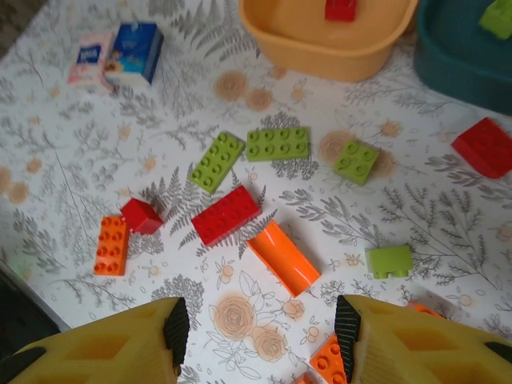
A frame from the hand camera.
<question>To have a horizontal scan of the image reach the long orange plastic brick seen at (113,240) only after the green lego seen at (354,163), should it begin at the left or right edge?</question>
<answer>right</answer>
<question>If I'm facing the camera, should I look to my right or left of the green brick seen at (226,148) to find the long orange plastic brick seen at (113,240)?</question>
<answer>right</answer>
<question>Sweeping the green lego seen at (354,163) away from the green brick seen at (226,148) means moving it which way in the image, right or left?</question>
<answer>right</answer>
